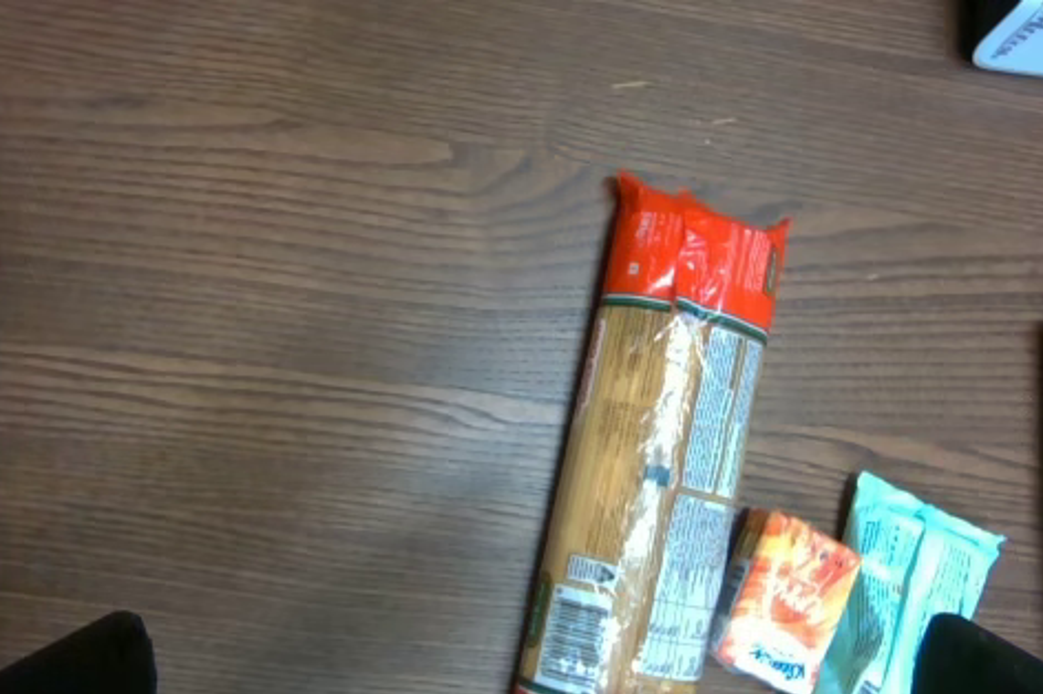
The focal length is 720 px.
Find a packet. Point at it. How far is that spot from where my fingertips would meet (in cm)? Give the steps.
Where the fingertips would meet: at (516, 654), depth ≈ 9.5 cm
Packet: at (664, 487), depth ≈ 31.9 cm
Ahead = object depth − fingertip depth = 31.9 − 9.5 = 22.4 cm
Right of the fingertips ≈ 6.3 cm
Down from the fingertips ≈ 0.5 cm
Distance = √(ahead² + right² + down²) = √(22.4² + 6.3² + 0.5²) = 23.3 cm
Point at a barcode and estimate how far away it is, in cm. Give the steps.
Pixel: (584, 608)
Edge pixels: (564, 691), (584, 593)
Size in pixels = √((584 − 564)² + (691 − 593)²) = 100 px
Physical size ≈ 4.3 cm
Distance from the camera = focal length × physical size / size in pixels = 720 × 4.3 / 100 = 31.0 cm
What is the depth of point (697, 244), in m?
0.333
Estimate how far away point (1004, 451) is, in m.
0.385
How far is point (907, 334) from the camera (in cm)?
38.3
